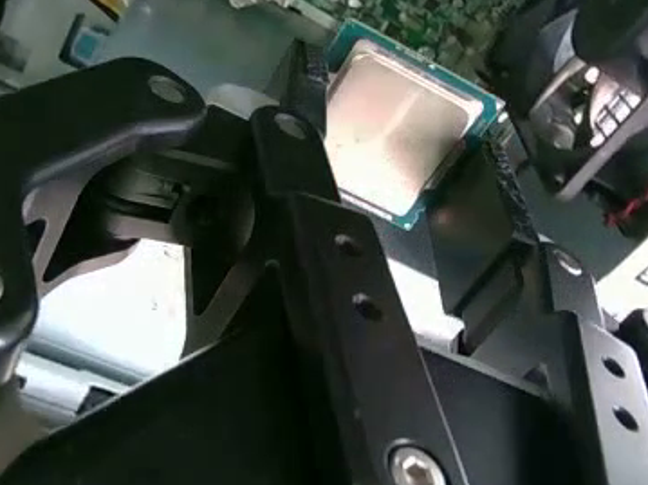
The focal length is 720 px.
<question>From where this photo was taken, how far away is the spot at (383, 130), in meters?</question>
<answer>approx. 0.149 meters</answer>
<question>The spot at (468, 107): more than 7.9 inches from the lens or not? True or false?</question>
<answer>false</answer>
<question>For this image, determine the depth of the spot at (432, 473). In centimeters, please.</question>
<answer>approx. 6.7 centimeters</answer>
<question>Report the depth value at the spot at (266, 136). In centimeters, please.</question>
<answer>approx. 10.7 centimeters</answer>
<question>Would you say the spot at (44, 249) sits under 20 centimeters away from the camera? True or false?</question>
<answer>true</answer>
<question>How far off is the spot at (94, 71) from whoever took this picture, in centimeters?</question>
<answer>approx. 10.1 centimeters</answer>
